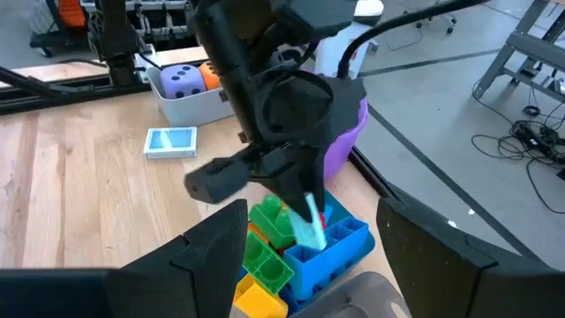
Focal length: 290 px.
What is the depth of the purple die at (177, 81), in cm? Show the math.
Actual size ≈ 7.7 cm
Opposite edges: (163, 85), (201, 75)
Size in the image = √((201 - 163)² + (85 - 75)²) = 39 px
Distance = focal length × actual size / size in the image = 290 × 7.7 / 39 = 57.3 cm
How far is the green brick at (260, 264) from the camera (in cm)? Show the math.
Actual size ≈ 3.3 cm
Opposite edges: (251, 274), (274, 251)
Size in the image = √((274 - 251)² + (274 - 251)²) = 33 px
Distance = focal length × actual size / size in the image = 290 × 3.3 / 33 = 29.0 cm
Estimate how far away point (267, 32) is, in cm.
19.1
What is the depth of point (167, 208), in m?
0.456
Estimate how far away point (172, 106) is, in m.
0.530
